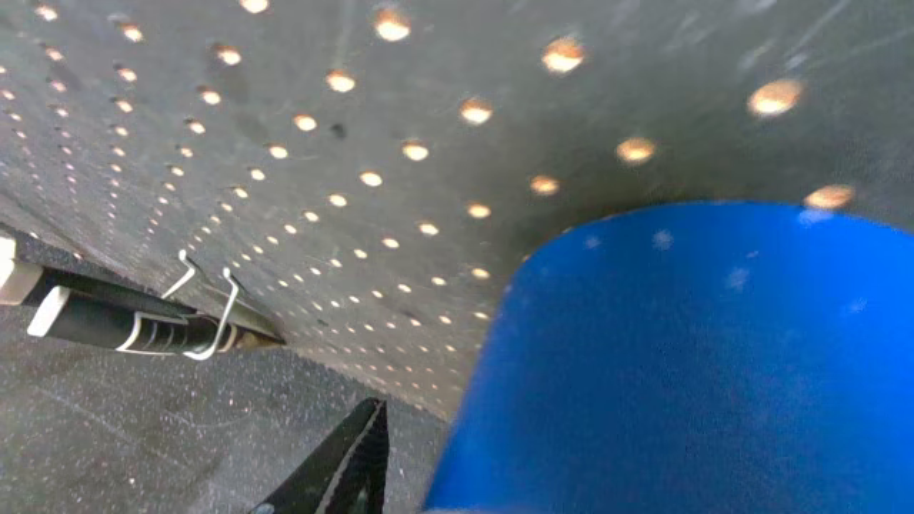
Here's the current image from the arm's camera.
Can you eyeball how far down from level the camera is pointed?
57 deg
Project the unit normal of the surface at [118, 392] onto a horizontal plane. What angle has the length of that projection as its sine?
0 deg
